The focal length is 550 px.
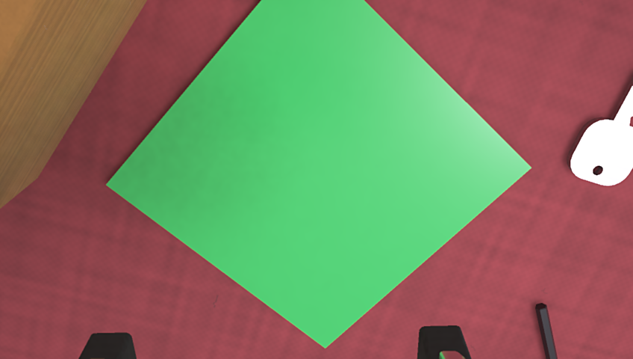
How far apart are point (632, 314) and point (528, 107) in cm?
10.3

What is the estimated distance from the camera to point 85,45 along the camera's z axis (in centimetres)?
14.3

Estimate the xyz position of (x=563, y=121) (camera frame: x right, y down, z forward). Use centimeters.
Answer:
(8.6, -2.0, 19.2)

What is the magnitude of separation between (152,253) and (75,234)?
29mm

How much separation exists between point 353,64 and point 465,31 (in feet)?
0.125

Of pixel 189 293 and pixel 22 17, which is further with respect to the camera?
pixel 189 293

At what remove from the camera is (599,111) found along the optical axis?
191 millimetres

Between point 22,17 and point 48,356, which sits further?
point 48,356

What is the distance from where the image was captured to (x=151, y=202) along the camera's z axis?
0.656 ft

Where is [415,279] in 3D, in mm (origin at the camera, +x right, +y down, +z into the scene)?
(39, 39, 216)

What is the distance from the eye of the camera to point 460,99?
186 mm

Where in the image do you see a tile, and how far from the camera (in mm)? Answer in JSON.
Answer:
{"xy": [317, 162], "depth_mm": 195}

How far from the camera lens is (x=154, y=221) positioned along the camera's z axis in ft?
0.674

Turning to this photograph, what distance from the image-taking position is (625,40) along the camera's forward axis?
18.1cm

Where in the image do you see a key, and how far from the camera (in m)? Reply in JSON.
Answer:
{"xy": [605, 145], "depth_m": 0.192}

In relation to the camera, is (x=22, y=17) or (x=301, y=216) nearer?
(x=22, y=17)

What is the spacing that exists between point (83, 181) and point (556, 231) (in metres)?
0.177

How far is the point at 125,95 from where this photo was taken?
0.614 feet

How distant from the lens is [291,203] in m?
0.201
